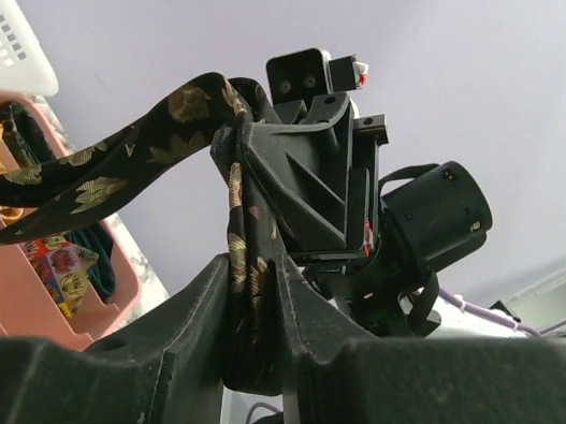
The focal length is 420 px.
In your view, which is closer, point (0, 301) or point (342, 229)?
point (342, 229)

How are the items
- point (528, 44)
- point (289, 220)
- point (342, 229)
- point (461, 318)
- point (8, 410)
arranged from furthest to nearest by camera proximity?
point (528, 44) → point (461, 318) → point (342, 229) → point (289, 220) → point (8, 410)

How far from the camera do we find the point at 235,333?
0.125m

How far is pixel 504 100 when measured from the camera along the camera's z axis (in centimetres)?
74.0

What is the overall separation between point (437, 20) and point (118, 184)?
662mm

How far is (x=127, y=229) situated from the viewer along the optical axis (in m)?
0.741

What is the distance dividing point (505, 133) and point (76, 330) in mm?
740

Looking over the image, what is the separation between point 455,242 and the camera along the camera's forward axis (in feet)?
0.969

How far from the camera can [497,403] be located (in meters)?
0.031

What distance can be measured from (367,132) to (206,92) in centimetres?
10.3

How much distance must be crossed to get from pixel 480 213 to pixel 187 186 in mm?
540

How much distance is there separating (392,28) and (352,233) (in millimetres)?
595

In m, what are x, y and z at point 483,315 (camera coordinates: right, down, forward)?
(0.203, 0.104, 0.429)

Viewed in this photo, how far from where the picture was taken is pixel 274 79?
0.289 metres

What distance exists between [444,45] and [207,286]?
72.6 cm

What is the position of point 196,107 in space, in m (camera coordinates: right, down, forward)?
(-0.042, -0.050, 0.199)

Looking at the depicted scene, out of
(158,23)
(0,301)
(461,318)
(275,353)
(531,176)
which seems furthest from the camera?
(531,176)

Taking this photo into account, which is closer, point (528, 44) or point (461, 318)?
point (461, 318)

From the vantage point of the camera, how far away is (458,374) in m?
0.032

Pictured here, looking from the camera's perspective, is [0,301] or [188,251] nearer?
[0,301]

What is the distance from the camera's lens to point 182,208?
74.1 centimetres

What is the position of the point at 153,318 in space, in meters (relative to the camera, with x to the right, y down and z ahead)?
(-0.028, 0.023, 0.089)

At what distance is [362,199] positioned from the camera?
21.8 centimetres
